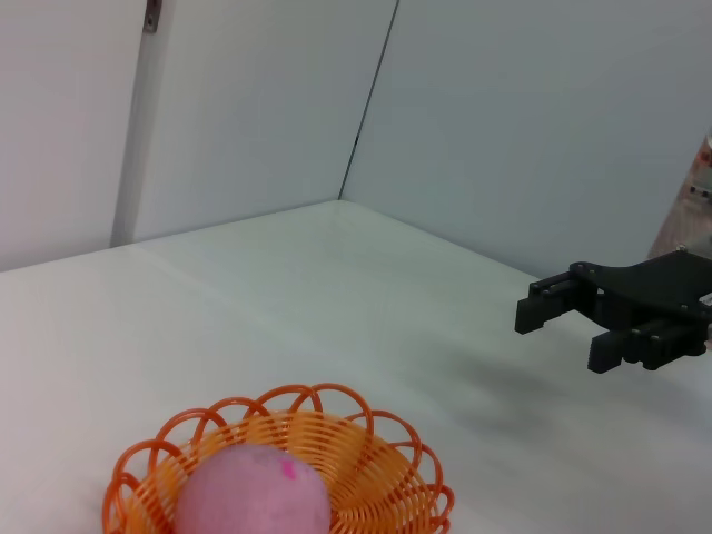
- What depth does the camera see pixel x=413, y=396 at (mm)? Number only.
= 482
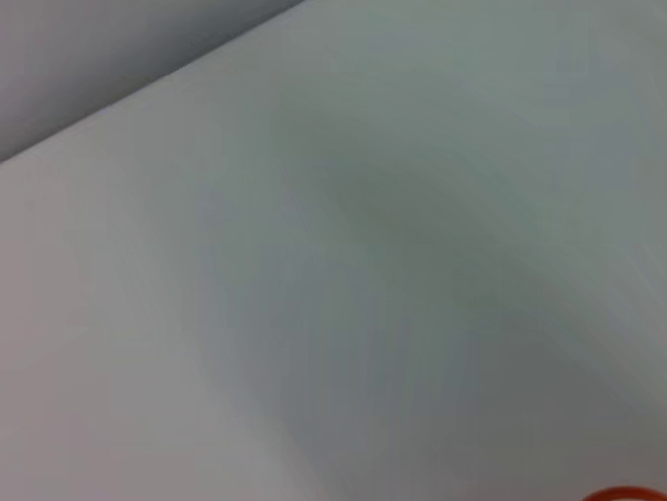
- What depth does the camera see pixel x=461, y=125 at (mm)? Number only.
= 358
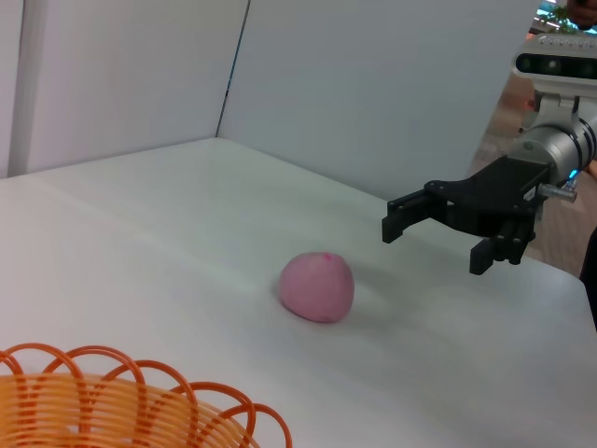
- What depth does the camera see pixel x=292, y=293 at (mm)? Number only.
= 465
